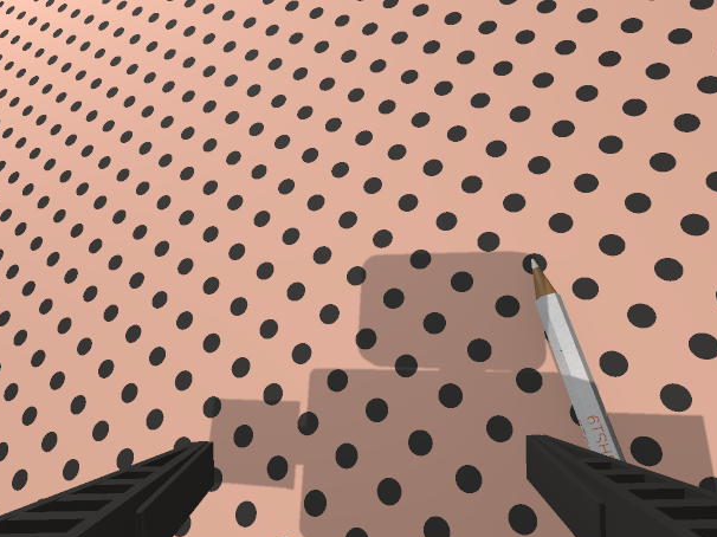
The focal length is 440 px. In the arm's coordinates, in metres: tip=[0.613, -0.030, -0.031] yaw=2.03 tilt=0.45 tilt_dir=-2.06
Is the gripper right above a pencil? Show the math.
Pencil: pixel (574, 369)
Spot straight below the gripper: (402, 458)
Offset right in the image ~ 0.062 m
Offset up in the image ~ 0.026 m
Image right, in the arm's axes = (cos(yaw), sin(yaw)) = (cos(2.03), sin(2.03)) = (-0.443, 0.896)
Image up, in the arm's axes = (-sin(yaw), cos(yaw)) = (-0.896, -0.443)
Move = offset right * image right + offset up * image up = 0.062 * (-0.443, 0.896) + 0.026 * (-0.896, -0.443) = (-0.051, 0.044) m
Goal = tip + move = (0.613, -0.030) + (-0.051, 0.044) = (0.562, 0.014) m
Length of the move = sqrt((-0.051)**2 + 0.044**2) = 0.067 m
Lined up (within 0.02 m)? 0.067 >= 0.02, so no
